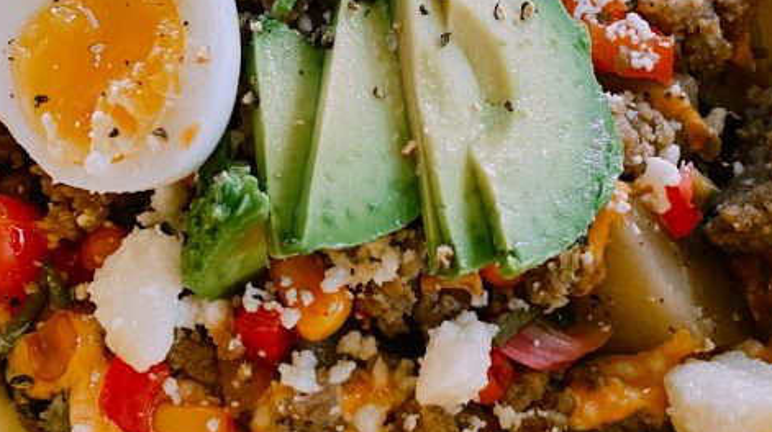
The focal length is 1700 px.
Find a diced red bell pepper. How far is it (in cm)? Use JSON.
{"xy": [7, 247], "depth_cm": 27.5}
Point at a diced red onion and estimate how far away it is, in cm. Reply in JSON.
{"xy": [551, 346], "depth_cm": 27.2}
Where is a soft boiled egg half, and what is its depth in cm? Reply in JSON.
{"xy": [99, 22], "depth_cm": 28.2}
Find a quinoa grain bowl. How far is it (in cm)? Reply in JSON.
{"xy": [361, 167], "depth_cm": 26.2}
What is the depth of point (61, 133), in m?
0.273
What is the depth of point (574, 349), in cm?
27.3
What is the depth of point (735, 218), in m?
0.278
